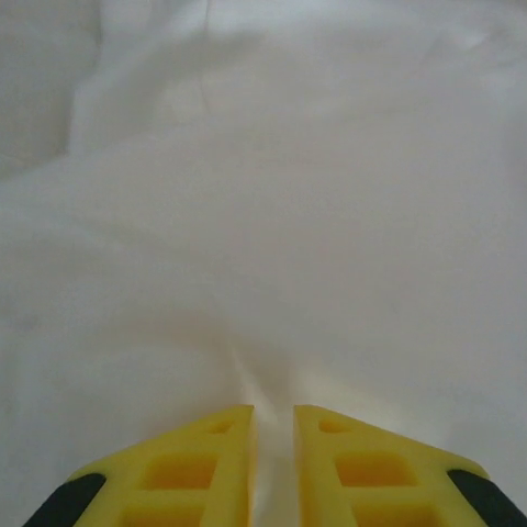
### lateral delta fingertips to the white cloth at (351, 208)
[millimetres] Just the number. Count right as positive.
26

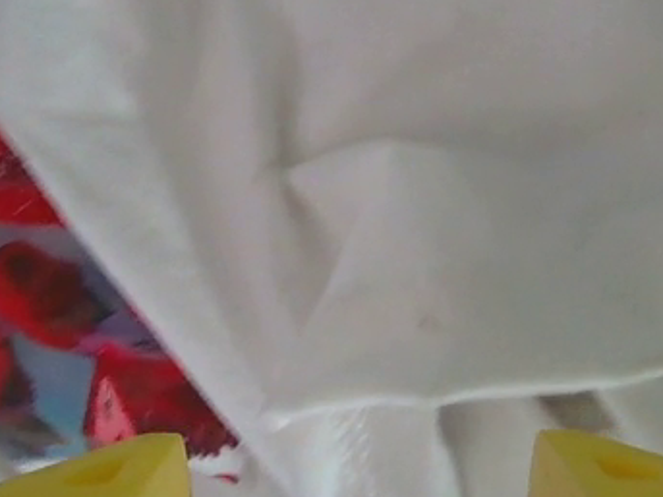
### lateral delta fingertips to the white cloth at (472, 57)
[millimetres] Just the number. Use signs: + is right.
24

